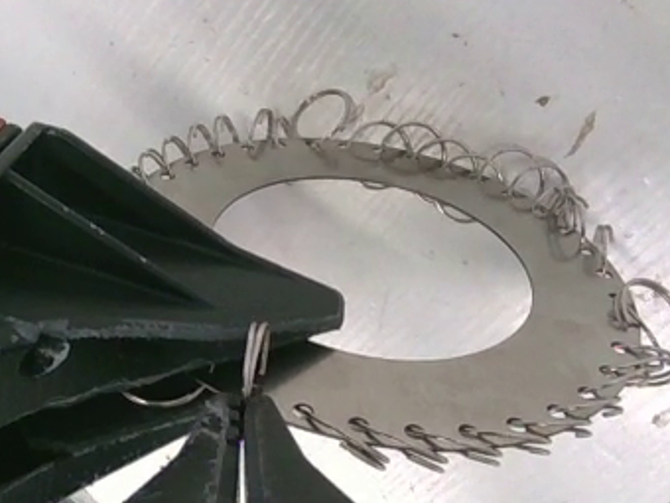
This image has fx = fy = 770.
How much distance lies between the spot at pixel column 239, row 210 and the spot at pixel column 131, row 480, point to point?
[1] 12.3 centimeters
[2] 7.3 centimeters
[3] 20.5 centimeters
Answer:
1
How much distance lies between the spot at pixel column 270, row 156 and the spot at pixel column 653, row 480, point to point?
[1] 17.0 centimeters
[2] 4.5 centimeters
[3] 8.8 centimeters
Answer:
1
How much distance lies between the spot at pixel column 251, row 348 and the spot at pixel column 353, row 119, point to point?
[1] 28.8 centimeters
[2] 13.4 centimeters
Answer:
2
